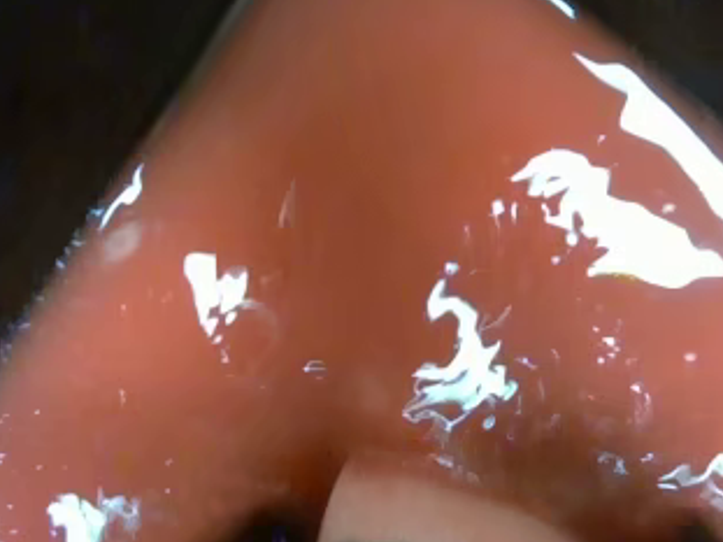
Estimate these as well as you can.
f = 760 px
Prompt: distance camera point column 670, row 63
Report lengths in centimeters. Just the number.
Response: 8.1

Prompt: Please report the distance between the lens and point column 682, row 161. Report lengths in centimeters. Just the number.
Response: 8.5

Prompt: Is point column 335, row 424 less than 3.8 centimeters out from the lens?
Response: no

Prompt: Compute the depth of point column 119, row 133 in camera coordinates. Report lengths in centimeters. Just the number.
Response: 8.6

